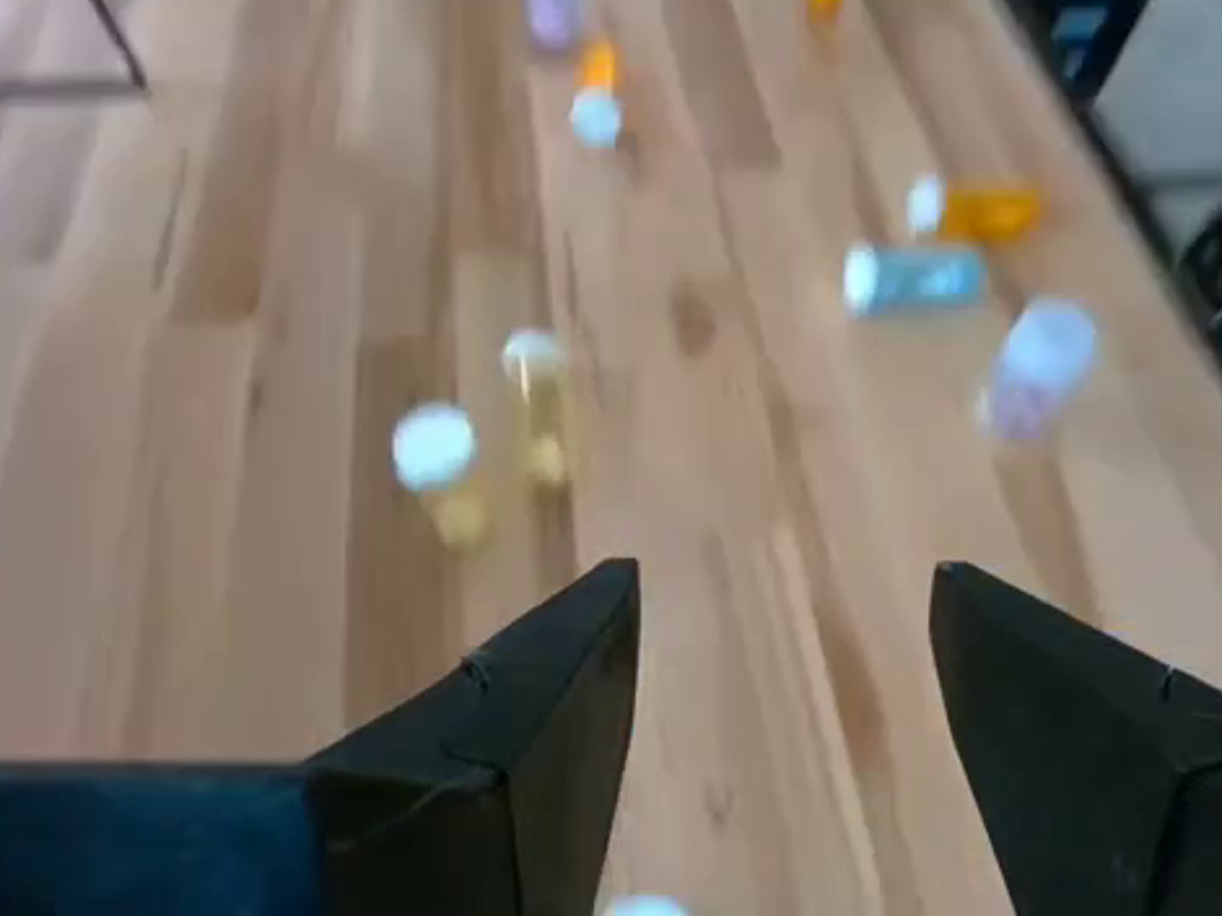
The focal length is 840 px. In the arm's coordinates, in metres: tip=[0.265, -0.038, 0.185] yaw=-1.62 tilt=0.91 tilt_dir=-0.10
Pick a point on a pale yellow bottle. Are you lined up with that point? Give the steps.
Pale yellow bottle: at (434, 445)
Going straight down, the gripper lands at: (719, 832)
Gap right in the image ~ -0.099 m
Gap up in the image ~ 0.109 m
Image right, in the arm's axes = (cos(yaw), sin(yaw)) = (cos(-1.62), sin(-1.62)) = (-0.049, -0.999)
Image up, in the arm's axes = (-sin(yaw), cos(yaw)) = (0.999, -0.049)
Move = gap right * image right + gap up * image up = -0.099 * (-0.049, -0.999) + 0.109 * (0.999, -0.049) = (0.114, 0.094) m
New position = tip + move = (0.265, -0.038) + (0.114, 0.094) = (0.379, 0.056) m
Distance to move = sqrt(0.114**2 + 0.094**2) = 0.148 m
Lined up (within 0.02 m)? 0.148 >= 0.02, so no
